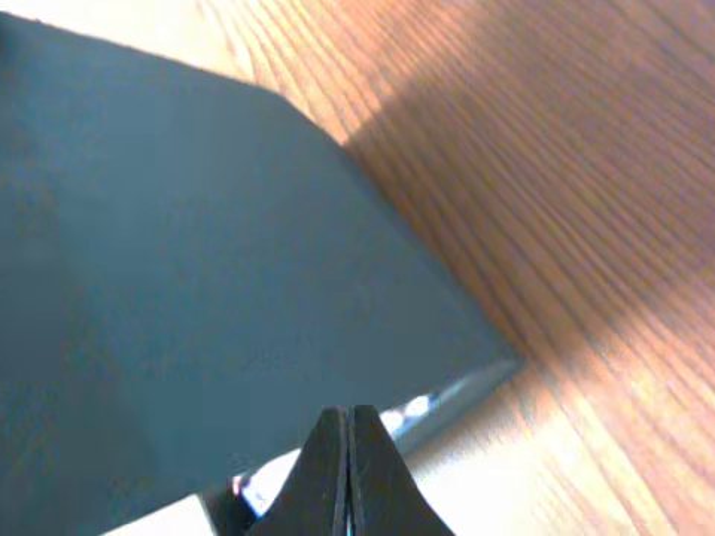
Estimate depth: the spot at 2,99. (in cm)
Answer: About 16.6 centimetres.
Estimate depth: the spot at 544,72. (in cm)
Answer: About 29.3 centimetres.
Estimate depth: the spot at 545,380. (in cm)
Answer: About 26.7 centimetres.
Estimate depth: the spot at 507,472. (in cm)
Answer: About 26.8 centimetres.
Estimate depth: the spot at 429,149. (in cm)
Answer: About 32.0 centimetres.
